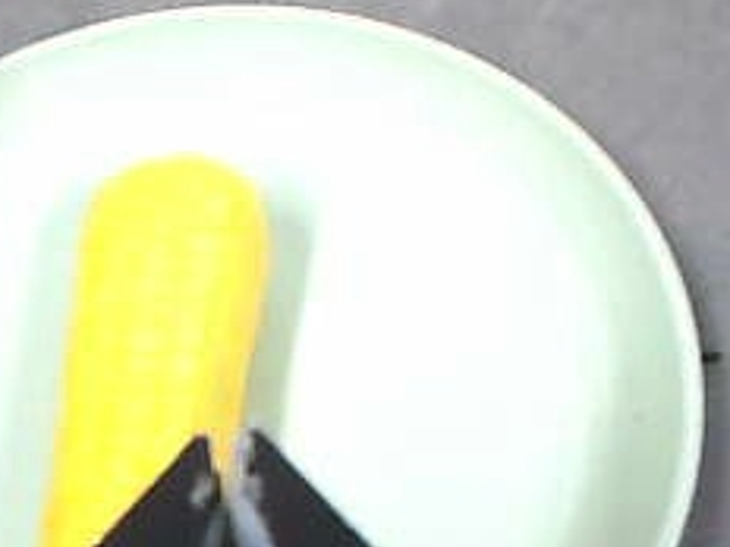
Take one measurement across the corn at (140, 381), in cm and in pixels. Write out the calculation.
Actual span ≈ 3.7 cm
Edges: (62, 371), (246, 395)
Apparent span = √((246 − 62)² + (395 − 371)²) = 186 px
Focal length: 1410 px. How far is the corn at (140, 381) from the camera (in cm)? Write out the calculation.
Distance from the camera = focal length × actual span ÷ apparent span = 1410 × 3.7 ÷ 186 = 28.0 cm
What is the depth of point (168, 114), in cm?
35.0
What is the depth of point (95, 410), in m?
0.266
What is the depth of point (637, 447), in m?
0.276
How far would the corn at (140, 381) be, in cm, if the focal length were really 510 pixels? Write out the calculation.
Distance from the camera = focal length × actual span ÷ apparent span = 510 × 3.7 ÷ 186 = 10.1 cm
